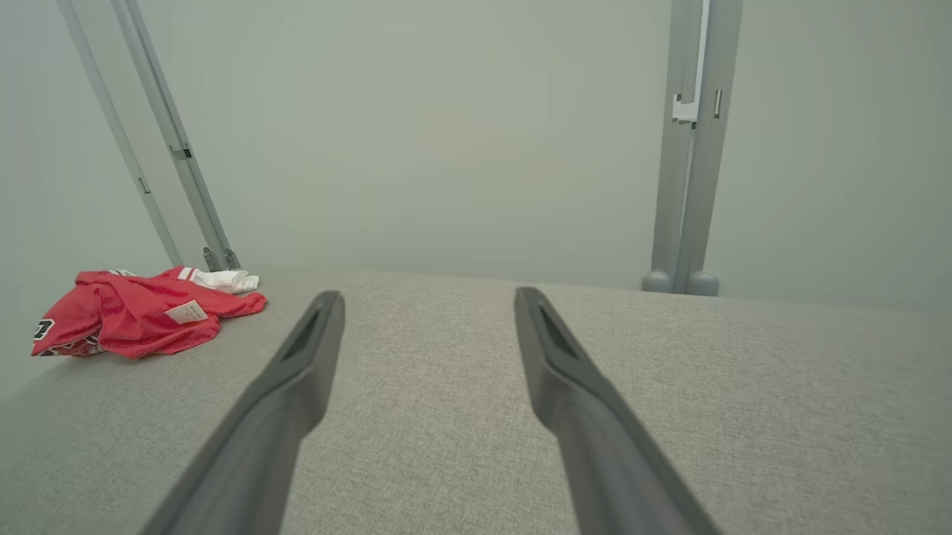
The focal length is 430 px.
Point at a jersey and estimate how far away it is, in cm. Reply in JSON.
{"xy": [127, 316], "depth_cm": 42.4}
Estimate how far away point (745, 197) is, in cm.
58.5
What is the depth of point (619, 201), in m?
0.652
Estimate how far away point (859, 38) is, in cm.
46.2
